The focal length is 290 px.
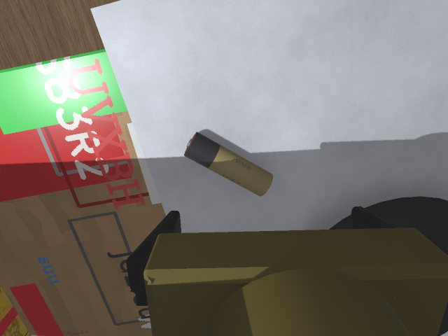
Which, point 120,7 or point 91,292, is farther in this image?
point 91,292

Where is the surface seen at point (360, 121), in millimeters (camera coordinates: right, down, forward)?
(108, -38, 228)

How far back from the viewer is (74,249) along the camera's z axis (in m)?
0.265

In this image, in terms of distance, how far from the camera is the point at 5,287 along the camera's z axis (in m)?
0.278

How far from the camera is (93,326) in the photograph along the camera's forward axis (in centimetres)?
30.0

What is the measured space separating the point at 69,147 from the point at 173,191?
89 millimetres

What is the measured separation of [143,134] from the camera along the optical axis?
22.7 cm

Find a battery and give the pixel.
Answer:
(228, 165)

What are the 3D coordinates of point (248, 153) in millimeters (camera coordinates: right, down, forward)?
(20, -12, 235)

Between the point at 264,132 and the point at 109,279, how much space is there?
0.204 m

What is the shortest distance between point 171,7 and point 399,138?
0.665ft

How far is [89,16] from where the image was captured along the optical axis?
3.166 feet

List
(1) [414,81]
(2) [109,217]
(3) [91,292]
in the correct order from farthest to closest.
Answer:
1. (3) [91,292]
2. (2) [109,217]
3. (1) [414,81]

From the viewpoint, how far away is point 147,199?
24.8cm

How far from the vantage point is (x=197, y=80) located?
213 millimetres

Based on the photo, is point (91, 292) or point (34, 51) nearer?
point (91, 292)

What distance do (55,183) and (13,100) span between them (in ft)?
0.230

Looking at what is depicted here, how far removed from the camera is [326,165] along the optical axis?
241 millimetres
